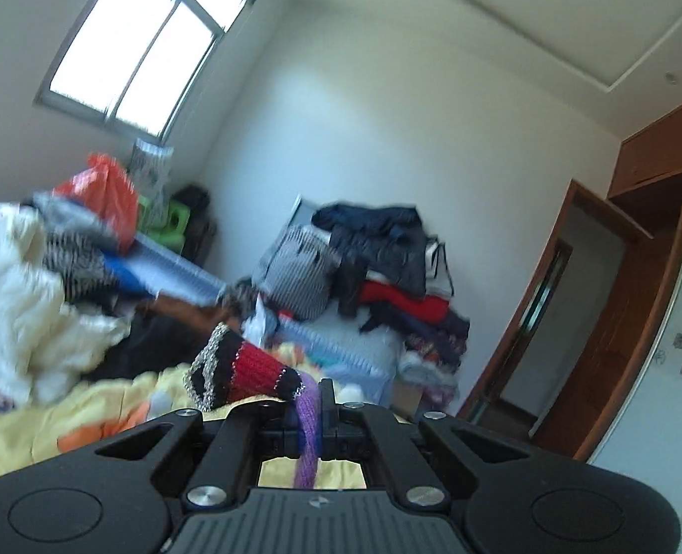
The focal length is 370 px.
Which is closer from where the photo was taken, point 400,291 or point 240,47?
point 400,291

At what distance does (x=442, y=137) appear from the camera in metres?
2.44

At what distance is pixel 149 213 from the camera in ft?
6.65

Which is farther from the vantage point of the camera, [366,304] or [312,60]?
[312,60]

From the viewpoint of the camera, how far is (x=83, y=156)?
1.62 m

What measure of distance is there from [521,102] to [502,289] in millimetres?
1395

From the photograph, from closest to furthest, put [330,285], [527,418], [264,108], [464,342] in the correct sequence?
[330,285] < [464,342] < [264,108] < [527,418]

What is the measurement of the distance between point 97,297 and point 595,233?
328.3 cm

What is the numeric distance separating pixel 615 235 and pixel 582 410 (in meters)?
1.50

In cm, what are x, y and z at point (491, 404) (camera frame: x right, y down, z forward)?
(174.6, 142.7, 383.0)

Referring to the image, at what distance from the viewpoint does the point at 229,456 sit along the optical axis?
0.07 meters

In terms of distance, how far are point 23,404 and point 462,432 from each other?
1.757 ft

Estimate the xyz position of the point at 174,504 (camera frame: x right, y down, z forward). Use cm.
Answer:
(-3.1, 4.2, 5.4)

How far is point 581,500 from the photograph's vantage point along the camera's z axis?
50 millimetres

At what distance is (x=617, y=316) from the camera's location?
2.21 m

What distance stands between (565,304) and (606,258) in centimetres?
59.2

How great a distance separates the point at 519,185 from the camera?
7.775ft

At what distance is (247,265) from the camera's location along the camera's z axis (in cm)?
274.8

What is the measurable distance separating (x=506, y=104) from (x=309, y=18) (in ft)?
5.65

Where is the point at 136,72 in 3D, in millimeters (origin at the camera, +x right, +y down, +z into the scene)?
(-1157, -1224, 1689)

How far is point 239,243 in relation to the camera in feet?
9.04

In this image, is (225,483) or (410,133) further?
(410,133)

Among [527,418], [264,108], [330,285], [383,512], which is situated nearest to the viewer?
[383,512]
